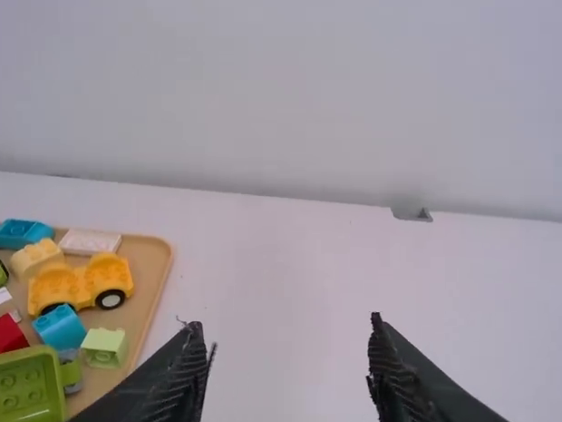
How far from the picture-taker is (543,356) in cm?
38.7

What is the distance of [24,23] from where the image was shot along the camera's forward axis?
451 millimetres

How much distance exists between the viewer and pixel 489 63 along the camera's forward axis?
0.48 meters

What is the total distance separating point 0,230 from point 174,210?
0.20 metres

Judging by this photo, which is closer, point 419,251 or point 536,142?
point 419,251

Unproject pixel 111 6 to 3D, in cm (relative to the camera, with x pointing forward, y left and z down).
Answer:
(44.3, 21.3, -25.5)

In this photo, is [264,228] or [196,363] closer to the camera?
[196,363]

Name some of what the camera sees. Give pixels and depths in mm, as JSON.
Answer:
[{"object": "pale yellow block", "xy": [37, 256], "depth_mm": 390}]

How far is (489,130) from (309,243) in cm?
33.3

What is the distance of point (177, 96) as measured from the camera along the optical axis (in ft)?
1.67

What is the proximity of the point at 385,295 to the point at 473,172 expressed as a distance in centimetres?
29.6

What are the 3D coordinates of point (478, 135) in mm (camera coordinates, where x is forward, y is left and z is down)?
(546, -308, -117)

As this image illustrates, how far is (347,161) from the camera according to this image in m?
0.57

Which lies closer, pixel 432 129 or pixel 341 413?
pixel 341 413

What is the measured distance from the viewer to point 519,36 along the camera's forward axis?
18.19 inches

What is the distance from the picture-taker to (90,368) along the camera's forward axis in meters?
0.32

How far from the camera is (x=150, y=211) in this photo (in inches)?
20.08

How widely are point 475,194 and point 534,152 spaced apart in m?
0.11
